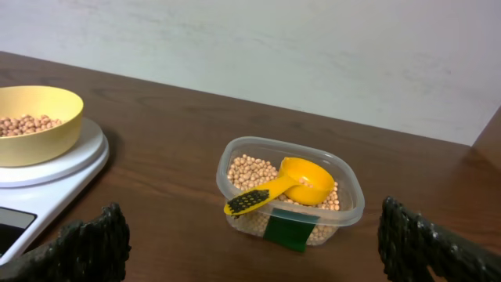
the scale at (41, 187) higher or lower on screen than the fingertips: higher
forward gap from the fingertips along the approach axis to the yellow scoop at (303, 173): 19.1 cm
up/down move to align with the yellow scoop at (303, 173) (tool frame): down: 9.3 cm
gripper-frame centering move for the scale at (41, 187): left: 21.8 cm, down: 8.4 cm
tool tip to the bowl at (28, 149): 26.4 cm
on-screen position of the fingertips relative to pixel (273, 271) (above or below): above
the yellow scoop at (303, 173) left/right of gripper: right
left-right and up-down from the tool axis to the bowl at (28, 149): left: 21.6 cm, down: 4.0 cm
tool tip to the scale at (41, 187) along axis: 14.6 cm
